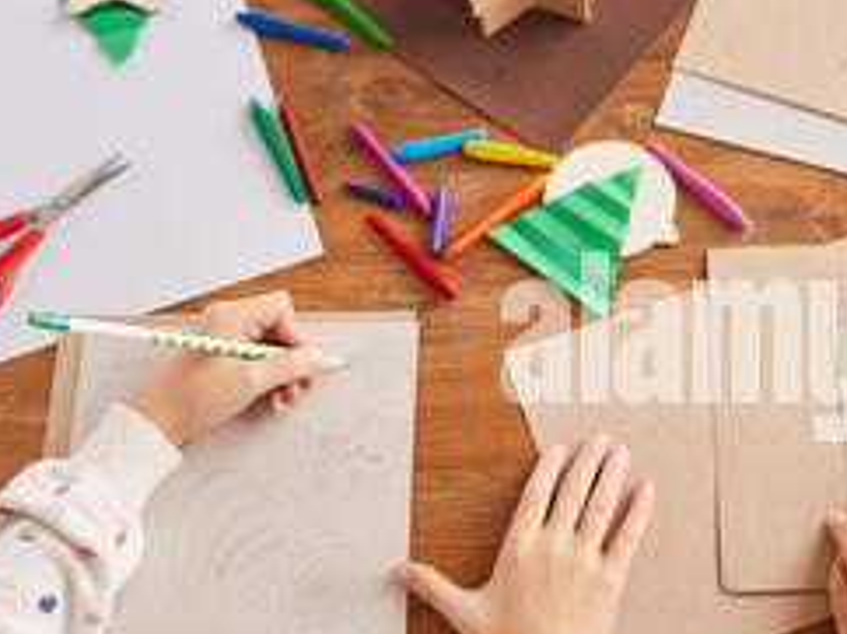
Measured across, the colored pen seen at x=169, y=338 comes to 0.8 cm.
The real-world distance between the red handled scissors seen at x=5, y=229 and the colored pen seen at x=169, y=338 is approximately 17.6 cm.
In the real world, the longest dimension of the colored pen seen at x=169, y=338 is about 17.6 cm.
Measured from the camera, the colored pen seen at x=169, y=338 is 107.1 cm away.
